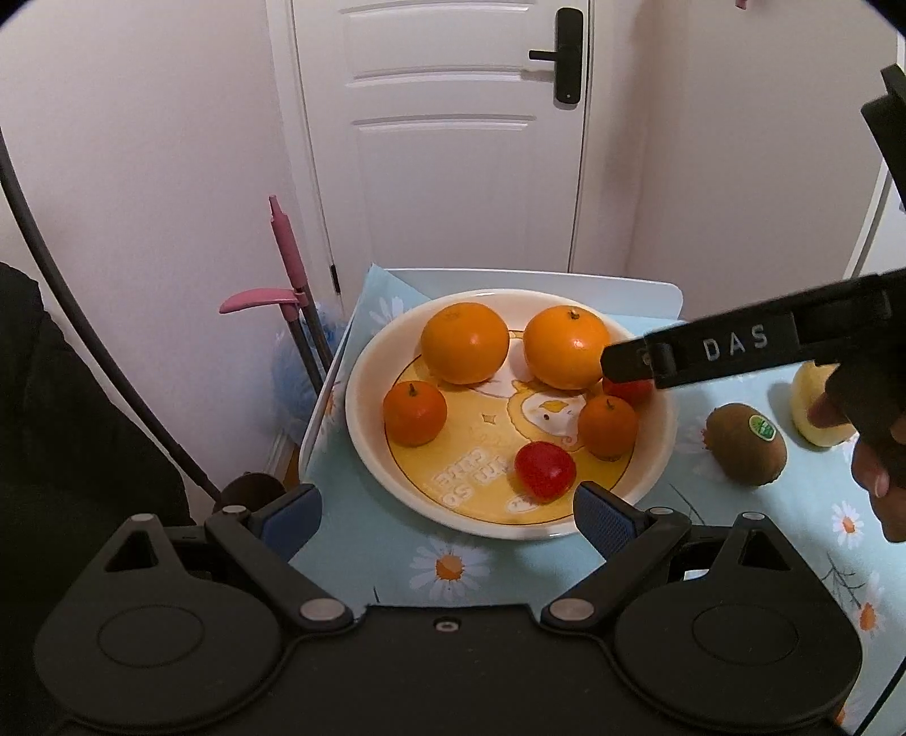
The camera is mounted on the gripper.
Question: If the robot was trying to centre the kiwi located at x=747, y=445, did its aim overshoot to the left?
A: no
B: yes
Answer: B

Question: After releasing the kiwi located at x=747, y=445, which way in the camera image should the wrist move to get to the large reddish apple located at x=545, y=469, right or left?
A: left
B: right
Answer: A

